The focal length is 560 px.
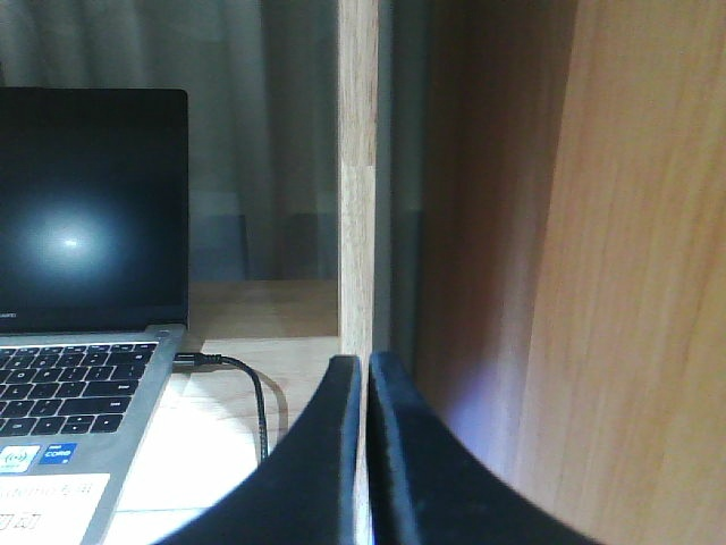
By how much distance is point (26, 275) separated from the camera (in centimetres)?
49.2

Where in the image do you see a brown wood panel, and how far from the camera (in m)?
[635, 274], 0.304 m

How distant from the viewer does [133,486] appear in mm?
344

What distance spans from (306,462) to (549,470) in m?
0.382

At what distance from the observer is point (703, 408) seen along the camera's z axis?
0.891 feet

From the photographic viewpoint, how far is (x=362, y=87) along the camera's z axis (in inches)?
10.07

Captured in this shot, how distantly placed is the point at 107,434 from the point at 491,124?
363 mm

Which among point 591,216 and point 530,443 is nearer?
point 591,216

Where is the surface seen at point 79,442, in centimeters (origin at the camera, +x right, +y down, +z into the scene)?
(-18.2, 12.0, 36.3)

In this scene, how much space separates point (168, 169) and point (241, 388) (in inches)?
8.35

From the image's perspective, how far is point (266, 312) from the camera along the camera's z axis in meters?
0.550

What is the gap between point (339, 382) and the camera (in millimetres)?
99

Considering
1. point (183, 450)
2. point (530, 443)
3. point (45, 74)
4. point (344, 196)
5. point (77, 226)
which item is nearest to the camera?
point (344, 196)

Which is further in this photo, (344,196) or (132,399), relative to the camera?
(132,399)

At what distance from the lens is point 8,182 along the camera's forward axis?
19.40 inches

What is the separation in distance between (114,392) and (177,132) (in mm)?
236

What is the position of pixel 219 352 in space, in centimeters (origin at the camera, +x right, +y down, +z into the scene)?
(-12.4, 8.3, 48.4)

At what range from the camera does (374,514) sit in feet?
0.283
